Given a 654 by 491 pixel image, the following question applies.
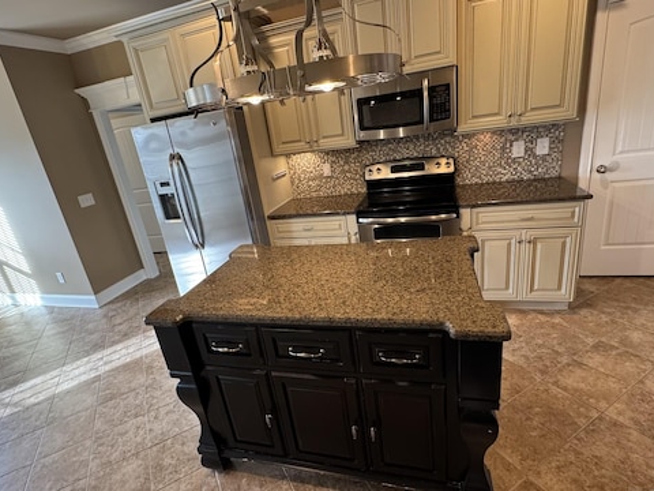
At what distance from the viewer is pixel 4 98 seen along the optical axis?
10.5 feet

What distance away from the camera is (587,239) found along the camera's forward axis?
3.11 m

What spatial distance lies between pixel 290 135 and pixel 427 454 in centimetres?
248

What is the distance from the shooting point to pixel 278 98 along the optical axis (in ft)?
4.03

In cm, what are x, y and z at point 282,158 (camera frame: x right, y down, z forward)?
(-42, -81, 337)

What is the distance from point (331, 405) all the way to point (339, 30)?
2.48 metres

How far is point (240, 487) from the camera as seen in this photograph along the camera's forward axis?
1691mm

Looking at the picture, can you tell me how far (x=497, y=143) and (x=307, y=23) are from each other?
7.91 ft

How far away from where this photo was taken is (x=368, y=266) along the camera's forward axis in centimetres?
160

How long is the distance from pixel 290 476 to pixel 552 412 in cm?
138

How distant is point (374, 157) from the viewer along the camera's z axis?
3.22 m

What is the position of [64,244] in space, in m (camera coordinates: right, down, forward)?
(-2.73, -0.01, 3.67)

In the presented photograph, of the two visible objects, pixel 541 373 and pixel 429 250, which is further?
pixel 541 373

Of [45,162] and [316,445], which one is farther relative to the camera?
[45,162]

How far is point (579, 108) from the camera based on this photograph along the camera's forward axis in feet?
9.28

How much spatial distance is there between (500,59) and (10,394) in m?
4.25

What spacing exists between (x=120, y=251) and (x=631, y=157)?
5.01 metres

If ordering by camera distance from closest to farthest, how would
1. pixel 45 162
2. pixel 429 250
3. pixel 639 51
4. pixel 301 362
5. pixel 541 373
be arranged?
pixel 301 362 < pixel 429 250 < pixel 541 373 < pixel 639 51 < pixel 45 162

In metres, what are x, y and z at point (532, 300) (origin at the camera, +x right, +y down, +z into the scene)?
(1.55, 0.42, 2.76)

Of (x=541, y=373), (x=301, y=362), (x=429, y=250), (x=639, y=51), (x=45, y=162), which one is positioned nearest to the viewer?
(x=301, y=362)

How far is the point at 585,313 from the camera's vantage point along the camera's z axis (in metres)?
2.72

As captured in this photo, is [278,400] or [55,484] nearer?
[278,400]

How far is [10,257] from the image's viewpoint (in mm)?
3977
